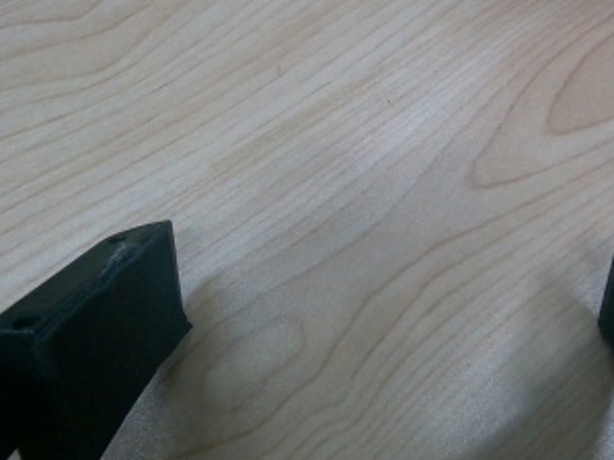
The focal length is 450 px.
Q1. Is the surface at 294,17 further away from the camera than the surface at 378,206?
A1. Yep.

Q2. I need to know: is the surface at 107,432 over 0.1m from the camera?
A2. Nope.

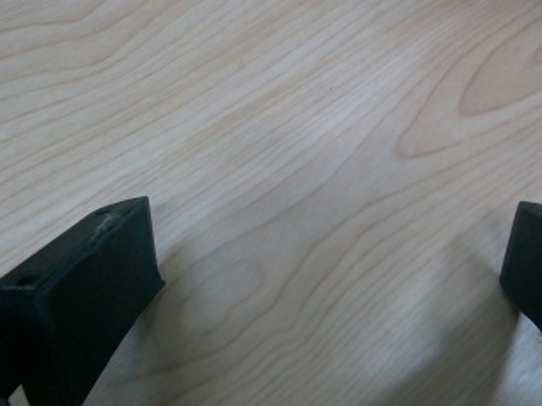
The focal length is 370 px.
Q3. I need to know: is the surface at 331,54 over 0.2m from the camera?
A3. Nope.

